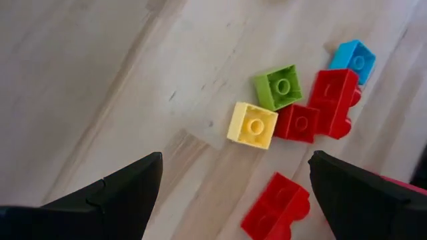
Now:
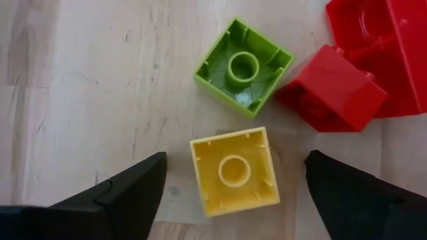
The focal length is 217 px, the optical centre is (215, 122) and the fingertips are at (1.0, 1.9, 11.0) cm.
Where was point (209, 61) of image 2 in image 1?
[269, 75]
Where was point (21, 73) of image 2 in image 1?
[158, 5]
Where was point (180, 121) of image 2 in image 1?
[232, 88]
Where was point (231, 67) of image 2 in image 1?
[278, 84]
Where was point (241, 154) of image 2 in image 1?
[262, 121]
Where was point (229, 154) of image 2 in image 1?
[258, 118]
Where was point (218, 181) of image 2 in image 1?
[246, 128]
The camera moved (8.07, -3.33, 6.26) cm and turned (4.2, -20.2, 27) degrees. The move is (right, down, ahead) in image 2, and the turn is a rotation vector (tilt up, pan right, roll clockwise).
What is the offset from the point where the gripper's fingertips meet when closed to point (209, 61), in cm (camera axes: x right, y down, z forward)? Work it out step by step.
In image 1: (269, 75)
Lens distortion: small
Without the rotation = (269, 75) rotated by (-4.2, 20.2, -27) degrees = (328, 45)
Disparity in x = 328 - 209 = 119 px
Pixels from centre = 328 - 215 = 113 px
Depth = (focal length * move right - pixels from centre * move ahead) / disparity = (217 * 8.07 - 113 * 6.26) / 119 = (1751.19 - 707.38) / 119 = 1043.81 / 119 = 8.8 cm
Right of the camera = (x - centre x) * depth / focal length = (209 - 215) * 8.8 / 217 = -0.2 cm
Down from the camera = (y - centre y) * depth / focal length = (61 - 122) * 8.8 / 217 = -2.5 cm
Offset = (right, down, depth) - fingertips = (-0.2, -2.5, 8.8) - (1.0, 1.9, 11.0) = (-1.2, -4.4, -2.2) cm
If I closed now, would that point be between the fingertips? no
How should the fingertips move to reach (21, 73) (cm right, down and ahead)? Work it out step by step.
In image 1: (158, 5)
Lens distortion: small
Without the rotation = (158, 5) rotated by (-4.2, 20.2, -27) degrees = (195, 49)
Disparity in x = 195 - 21 = 174 px
Pixels from centre = 195 - 215 = -20 px
Depth = (focal length * move right - pixels from centre * move ahead) / disparity = (217 * 8.07 - (-20) * 6.26) / 174 = (1751.19 - (-125.2)) / 174 = 1876.39 / 174 = 10.8 cm
Right of the camera ~ -9.8 cm
Down from the camera ~ -2.5 cm
Offset = (right, down, depth) - fingertips = (-9.8, -2.5, 10.8) - (1.0, 1.9, 11.0) = (-10.8, -4.4, -0.2) cm
If I closed now, would that point be between the fingertips? no
